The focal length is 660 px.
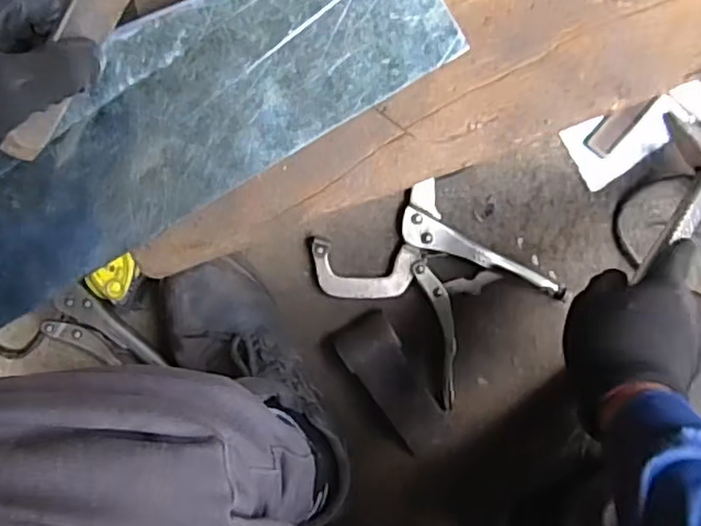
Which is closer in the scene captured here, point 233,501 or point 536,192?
point 233,501

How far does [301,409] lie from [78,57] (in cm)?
33.0

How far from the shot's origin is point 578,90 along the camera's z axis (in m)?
0.381

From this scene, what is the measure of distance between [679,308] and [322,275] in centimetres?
33.0

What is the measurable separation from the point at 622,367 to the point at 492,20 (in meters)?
0.231

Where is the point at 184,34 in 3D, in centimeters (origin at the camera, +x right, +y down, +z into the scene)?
(-9.9, -13.6, 38.2)

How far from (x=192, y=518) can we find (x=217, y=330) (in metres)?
0.353

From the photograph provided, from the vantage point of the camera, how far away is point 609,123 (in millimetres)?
651

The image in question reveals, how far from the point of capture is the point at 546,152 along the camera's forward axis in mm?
670

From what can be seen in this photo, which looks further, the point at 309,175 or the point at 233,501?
the point at 309,175

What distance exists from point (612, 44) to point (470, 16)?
8.3 cm

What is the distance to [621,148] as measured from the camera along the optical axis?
2.172 ft

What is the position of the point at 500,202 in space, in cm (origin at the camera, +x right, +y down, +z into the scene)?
(15.3, -6.3, 67.7)

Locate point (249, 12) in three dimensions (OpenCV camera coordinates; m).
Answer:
(-0.059, -0.147, 0.377)

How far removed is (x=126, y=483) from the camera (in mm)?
257

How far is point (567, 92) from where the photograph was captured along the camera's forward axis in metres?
0.381

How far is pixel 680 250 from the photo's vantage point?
0.516 metres

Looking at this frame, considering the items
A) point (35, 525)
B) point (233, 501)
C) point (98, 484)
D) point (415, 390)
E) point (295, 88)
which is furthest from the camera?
point (415, 390)

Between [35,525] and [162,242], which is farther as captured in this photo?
[162,242]

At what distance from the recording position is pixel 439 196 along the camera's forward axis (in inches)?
26.62

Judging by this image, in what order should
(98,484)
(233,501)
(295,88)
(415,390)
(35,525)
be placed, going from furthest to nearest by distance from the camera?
1. (415,390)
2. (295,88)
3. (233,501)
4. (98,484)
5. (35,525)

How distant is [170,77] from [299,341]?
1.202ft

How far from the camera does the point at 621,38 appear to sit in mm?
378
